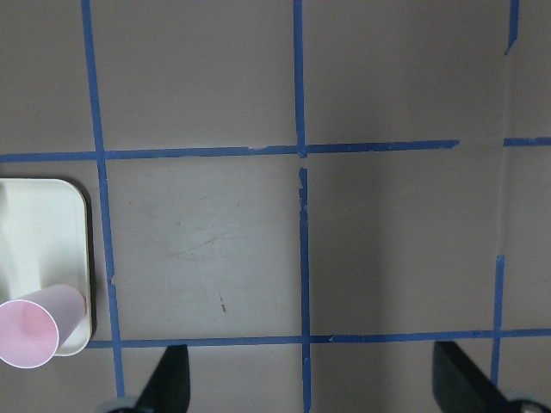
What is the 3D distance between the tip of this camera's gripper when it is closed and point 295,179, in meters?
0.335

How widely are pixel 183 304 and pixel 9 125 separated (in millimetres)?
301

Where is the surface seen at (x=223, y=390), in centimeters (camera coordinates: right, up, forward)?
(-7.1, -23.8, 52.2)

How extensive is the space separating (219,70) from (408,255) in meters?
0.319

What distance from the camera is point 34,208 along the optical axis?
488 mm

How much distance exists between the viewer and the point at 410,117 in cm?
47.0

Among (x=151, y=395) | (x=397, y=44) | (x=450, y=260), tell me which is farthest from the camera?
(x=450, y=260)

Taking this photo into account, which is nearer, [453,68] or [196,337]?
[453,68]

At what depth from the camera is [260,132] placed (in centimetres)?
47.4

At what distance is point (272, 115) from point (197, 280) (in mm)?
224

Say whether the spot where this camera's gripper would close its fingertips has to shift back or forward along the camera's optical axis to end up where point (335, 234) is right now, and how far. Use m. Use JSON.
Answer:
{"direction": "forward", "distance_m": 0.331}

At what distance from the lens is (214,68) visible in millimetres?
464

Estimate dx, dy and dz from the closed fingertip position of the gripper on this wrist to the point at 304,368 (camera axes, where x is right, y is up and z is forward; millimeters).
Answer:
(22, -150, 356)

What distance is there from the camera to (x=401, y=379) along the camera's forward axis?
518 millimetres

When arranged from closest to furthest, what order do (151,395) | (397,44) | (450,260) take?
(151,395)
(397,44)
(450,260)

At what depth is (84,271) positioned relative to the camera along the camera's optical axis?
498 millimetres

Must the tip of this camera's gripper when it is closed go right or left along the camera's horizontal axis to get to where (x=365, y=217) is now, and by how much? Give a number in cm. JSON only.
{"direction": "right", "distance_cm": 9.5}

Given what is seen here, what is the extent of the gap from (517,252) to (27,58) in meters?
0.632

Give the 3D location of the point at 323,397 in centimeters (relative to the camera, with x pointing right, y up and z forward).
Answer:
(5.9, -24.9, 52.3)

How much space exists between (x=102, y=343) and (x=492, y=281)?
0.500 m

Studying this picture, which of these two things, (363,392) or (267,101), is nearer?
(267,101)

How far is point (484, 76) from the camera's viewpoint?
462 mm

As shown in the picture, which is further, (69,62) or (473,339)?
(473,339)

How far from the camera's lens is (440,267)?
496 millimetres

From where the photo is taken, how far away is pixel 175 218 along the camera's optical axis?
49.1 centimetres

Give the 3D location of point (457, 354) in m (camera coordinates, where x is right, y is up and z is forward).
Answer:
(0.060, -0.048, 0.132)

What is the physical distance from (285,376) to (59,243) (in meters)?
0.330
